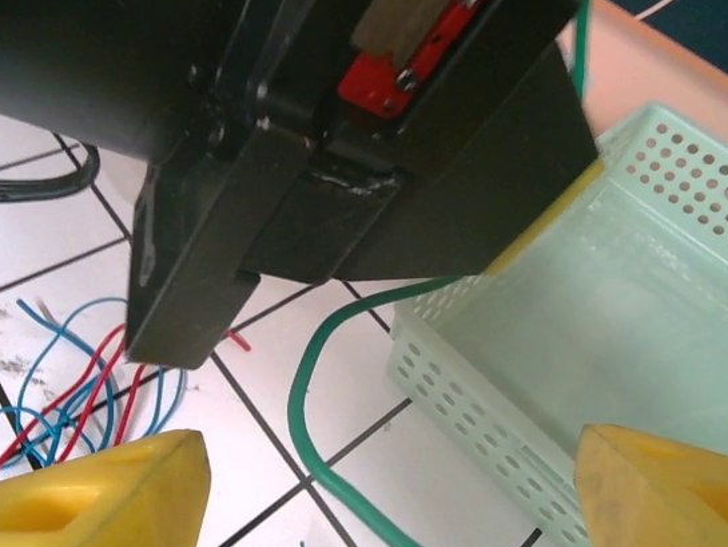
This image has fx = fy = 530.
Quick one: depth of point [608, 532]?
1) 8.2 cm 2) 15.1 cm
1

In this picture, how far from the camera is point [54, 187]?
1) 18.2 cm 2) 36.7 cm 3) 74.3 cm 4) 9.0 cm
2

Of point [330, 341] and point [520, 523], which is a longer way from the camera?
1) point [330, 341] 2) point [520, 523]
1

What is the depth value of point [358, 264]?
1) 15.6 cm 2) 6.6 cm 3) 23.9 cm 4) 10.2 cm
4

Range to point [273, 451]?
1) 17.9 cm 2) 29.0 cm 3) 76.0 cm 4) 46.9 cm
2

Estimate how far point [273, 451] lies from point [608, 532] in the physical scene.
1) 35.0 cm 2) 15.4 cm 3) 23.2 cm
3

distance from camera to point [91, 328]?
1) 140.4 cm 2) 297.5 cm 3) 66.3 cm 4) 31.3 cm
4

